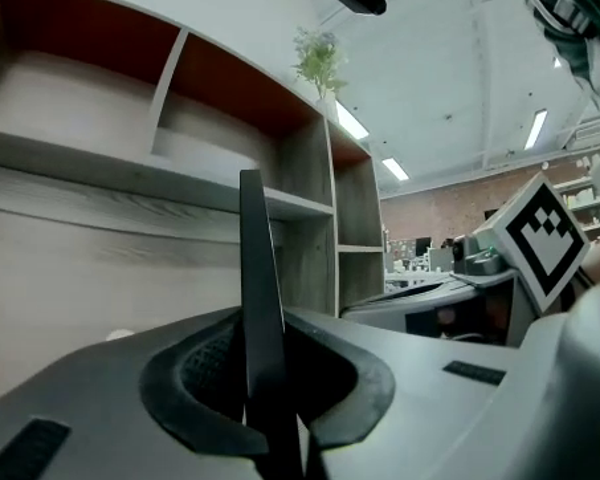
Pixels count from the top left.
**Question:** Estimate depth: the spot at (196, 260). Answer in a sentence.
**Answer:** The camera is separated from the spot at (196, 260) by 12.0 in.

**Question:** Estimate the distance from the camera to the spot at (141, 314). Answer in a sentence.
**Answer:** In camera coordinates, the spot at (141, 314) has a depth of 9.1 in.

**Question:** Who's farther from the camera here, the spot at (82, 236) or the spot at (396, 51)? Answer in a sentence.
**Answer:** Of the spot at (82, 236) and the spot at (396, 51), the more distant from the viewpoint is the spot at (396, 51).

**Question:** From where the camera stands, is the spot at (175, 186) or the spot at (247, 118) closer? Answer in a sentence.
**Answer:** Of the two, the spot at (175, 186) and the spot at (247, 118), the one nearest the camera is the spot at (175, 186).

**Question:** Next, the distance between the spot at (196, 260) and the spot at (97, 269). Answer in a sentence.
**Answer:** A string stretched from the spot at (196, 260) to the spot at (97, 269) would measure 6.0 in.

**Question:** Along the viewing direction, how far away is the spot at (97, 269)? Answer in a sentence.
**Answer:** The picture puts the spot at (97, 269) at a depth of 7.4 in.

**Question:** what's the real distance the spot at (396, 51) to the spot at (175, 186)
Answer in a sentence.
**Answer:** The 3D distance between the spot at (396, 51) and the spot at (175, 186) comes to 89.6 in.

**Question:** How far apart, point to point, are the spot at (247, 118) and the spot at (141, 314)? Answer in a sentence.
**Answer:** The estimated distance from the spot at (141, 314) to the spot at (247, 118) is 16.8 in.

